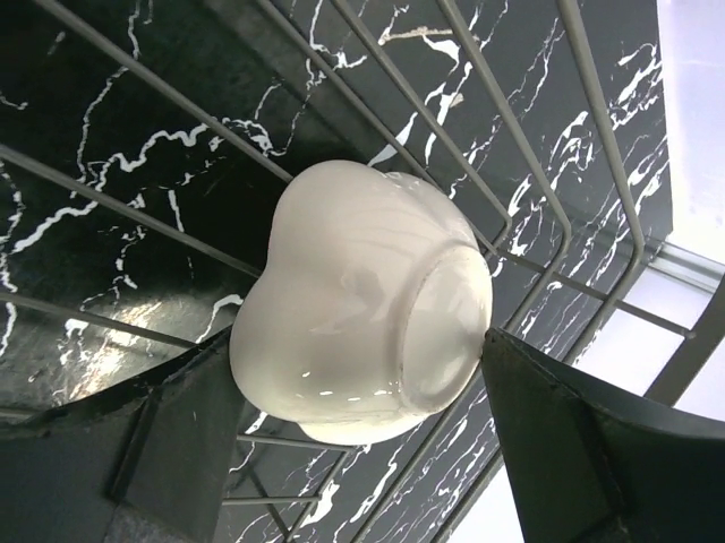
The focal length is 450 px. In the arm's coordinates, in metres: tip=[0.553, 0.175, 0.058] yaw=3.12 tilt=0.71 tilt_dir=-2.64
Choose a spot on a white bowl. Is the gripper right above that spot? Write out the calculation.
White bowl: pixel (360, 325)
Spot straight below the gripper: (361, 334)
Error right in the image ≈ -0.017 m
Error up in the image ≈ 0.025 m
Image right, in the arm's axes = (cos(yaw), sin(yaw)) = (cos(3.12), sin(3.12)) = (-1.000, 0.022)
Image up, in the arm's axes = (-sin(yaw), cos(yaw)) = (-0.022, -1.000)
Move = error right · image right + error up · image up = -0.017 · (-1.000, 0.022) + 0.025 · (-0.022, -1.000) = (0.016, -0.025) m
Goal = tip + move = (0.553, 0.175) + (0.016, -0.025) = (0.569, 0.150) m
Distance to move = √(0.016² + (-0.025)²) = 0.030 m
Lined up (within 0.02 m)? 0.030 ≥ 0.02, so no
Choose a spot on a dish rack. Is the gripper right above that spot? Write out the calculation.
Dish rack: pixel (671, 384)
Spot straight below the gripper: (361, 334)
Error right in the image ≈ 0.098 m
Error up in the image ≈ -0.029 m
Image right, in the arm's axes = (cos(yaw), sin(yaw)) = (cos(3.12), sin(3.12)) = (-1.000, 0.022)
Image up, in the arm's axes = (-sin(yaw), cos(yaw)) = (-0.022, -1.000)
Move = error right · image right + error up · image up = 0.098 · (-1.000, 0.022) + (-0.029) · (-0.022, -1.000) = (-0.097, 0.031) m
Goal = tip + move = (0.553, 0.175) + (-0.097, 0.031) = (0.456, 0.206) m
Distance to move = √((-0.097)² + 0.031²) = 0.102 m
Lined up (within 0.02 m)? 0.102 ≥ 0.02, so no
